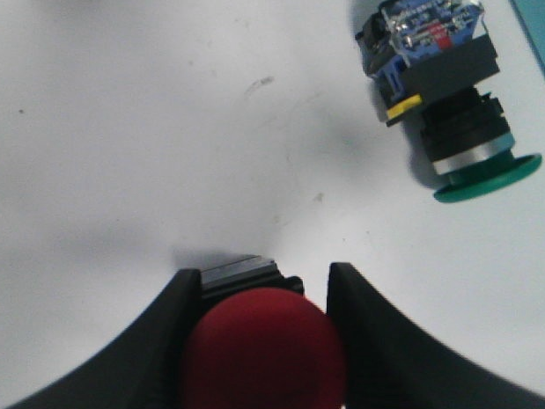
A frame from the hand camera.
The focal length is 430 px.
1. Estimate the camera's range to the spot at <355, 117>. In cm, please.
The camera is 18.0 cm from the spot at <355, 117>.
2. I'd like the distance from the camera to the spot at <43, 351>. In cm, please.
Its depth is about 16.7 cm.
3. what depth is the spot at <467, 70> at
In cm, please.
Close to 15.4 cm.
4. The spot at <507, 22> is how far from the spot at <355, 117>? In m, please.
About 0.080 m, straight-line.
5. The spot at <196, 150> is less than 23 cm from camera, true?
Yes
